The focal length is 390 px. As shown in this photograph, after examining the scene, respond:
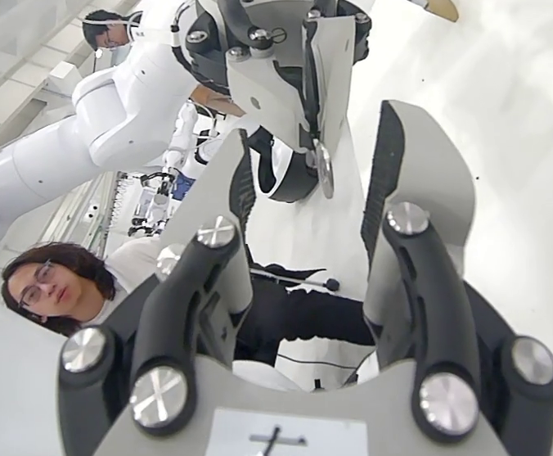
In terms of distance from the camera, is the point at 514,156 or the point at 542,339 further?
the point at 514,156

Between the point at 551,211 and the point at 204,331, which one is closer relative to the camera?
the point at 204,331

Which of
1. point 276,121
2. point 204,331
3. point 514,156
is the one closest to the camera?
point 204,331

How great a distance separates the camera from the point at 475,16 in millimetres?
301

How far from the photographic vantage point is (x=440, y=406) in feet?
0.198

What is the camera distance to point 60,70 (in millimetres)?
4470

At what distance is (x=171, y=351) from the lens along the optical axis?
0.069 meters

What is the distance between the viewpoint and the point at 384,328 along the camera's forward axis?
9.4 cm

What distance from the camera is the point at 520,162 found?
0.238m

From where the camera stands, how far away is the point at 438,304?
0.238ft

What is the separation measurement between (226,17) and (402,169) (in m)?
0.113

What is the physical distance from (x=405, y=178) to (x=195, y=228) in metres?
0.053

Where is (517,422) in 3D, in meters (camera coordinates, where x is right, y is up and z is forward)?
(0.037, -0.030, 0.065)

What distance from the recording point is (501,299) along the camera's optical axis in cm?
24.0

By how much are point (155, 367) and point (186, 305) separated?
0.012 metres

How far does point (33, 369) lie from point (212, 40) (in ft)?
1.326

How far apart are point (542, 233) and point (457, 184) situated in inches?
6.40

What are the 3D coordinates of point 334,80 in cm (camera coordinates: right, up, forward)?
(2.3, 5.7, 14.5)

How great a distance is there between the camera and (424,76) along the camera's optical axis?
0.367 metres

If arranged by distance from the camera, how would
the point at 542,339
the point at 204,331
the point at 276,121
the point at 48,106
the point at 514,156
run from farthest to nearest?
the point at 48,106, the point at 514,156, the point at 542,339, the point at 276,121, the point at 204,331

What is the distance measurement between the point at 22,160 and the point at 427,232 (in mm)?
531

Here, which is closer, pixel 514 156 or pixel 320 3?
pixel 320 3

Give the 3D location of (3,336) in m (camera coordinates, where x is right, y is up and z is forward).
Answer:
(-0.280, -0.112, 0.426)
